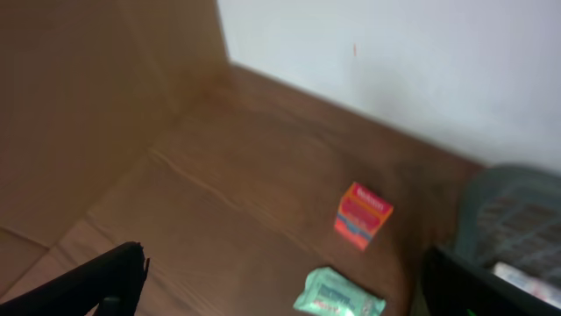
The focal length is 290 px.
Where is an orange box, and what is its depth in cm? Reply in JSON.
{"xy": [365, 211], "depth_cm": 42.2}
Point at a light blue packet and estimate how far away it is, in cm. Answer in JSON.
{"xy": [331, 298], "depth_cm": 45.7}
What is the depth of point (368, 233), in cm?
45.3
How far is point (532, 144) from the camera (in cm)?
51.7
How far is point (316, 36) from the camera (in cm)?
60.1
